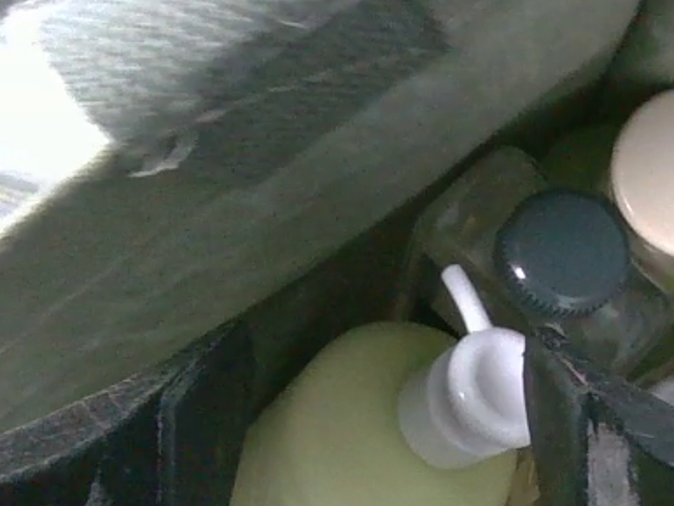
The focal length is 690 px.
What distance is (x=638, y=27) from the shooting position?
0.161m

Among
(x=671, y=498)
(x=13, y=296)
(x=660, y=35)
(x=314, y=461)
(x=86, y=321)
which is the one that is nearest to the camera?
(x=671, y=498)

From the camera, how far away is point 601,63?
0.171 metres

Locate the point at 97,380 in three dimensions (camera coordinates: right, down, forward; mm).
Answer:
(-51, 27, 154)

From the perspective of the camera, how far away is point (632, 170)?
17.4cm

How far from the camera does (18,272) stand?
0.302 ft

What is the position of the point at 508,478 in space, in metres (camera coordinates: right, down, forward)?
(0.051, 0.067, 0.201)

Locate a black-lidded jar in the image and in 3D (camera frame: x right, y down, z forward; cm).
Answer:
(564, 254), at (6.1, 0.0, 17.8)

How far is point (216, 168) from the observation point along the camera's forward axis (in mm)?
97

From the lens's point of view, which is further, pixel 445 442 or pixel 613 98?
pixel 613 98

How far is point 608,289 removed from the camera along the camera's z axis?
176mm

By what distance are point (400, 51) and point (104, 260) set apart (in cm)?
5.1

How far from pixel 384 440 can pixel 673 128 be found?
11.6cm

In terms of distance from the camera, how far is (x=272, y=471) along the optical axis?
0.216 metres

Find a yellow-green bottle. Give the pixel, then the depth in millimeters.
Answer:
(351, 470), 194 millimeters

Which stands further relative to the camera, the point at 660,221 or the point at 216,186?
the point at 660,221

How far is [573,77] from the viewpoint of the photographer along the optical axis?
16.6 cm

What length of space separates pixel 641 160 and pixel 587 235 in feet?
0.080

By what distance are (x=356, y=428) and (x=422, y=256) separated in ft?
0.173
